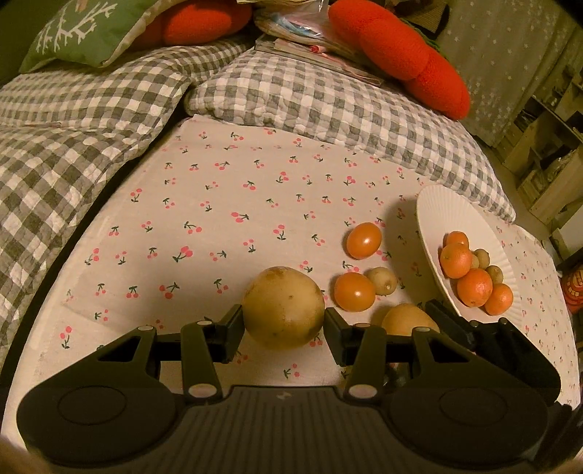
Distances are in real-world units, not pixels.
Question: Tell me how far it is between the point at (98, 422) and the point at (263, 180).
Answer: 11 in.

Question: I'm trying to figure out how much farther back the point at (308, 202) is than the point at (322, 276). Any idea?
Answer: 2 in.

Question: how far away is the point at (127, 184) from the camera in this shot
Answer: 10 in.

Question: Could you estimate how far the point at (263, 180) is from the camera?
Answer: 12 in.

Question: distance from camera to the point at (274, 383)?
Answer: 7 in.

Question: I'd like to know the distance between the point at (127, 184) and the point at (274, 383).
Answer: 10 in.

Question: Could you tell me how far apart the point at (308, 202) and the point at (243, 393) really are?
Answer: 10 in.

